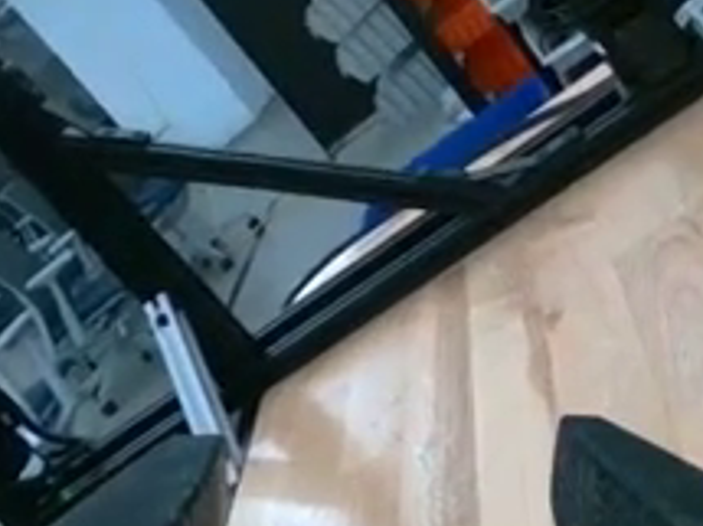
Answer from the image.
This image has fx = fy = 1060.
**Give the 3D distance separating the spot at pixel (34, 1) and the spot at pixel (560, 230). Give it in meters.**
My estimate is 4.597 meters.

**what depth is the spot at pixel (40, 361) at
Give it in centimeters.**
It's 367.7 centimeters away.

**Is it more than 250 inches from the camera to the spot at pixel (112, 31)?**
nope

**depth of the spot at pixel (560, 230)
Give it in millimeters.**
Roughly 663 millimeters.

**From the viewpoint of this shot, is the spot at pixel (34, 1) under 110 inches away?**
nope

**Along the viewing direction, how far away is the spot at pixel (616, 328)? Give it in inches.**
Around 20.7 inches.

